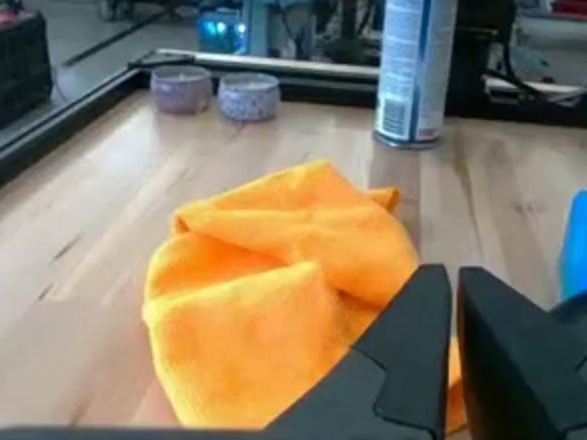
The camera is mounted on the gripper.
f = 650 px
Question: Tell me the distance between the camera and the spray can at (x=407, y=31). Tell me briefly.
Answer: Looks like 55.2 cm.

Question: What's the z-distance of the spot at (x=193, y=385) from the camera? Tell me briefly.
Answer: The spot at (x=193, y=385) sits about 30.6 cm away.

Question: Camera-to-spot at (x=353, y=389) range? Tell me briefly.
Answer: Its depth is about 6.4 cm.

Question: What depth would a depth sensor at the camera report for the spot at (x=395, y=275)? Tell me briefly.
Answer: The spot at (x=395, y=275) sits about 36.7 cm away.

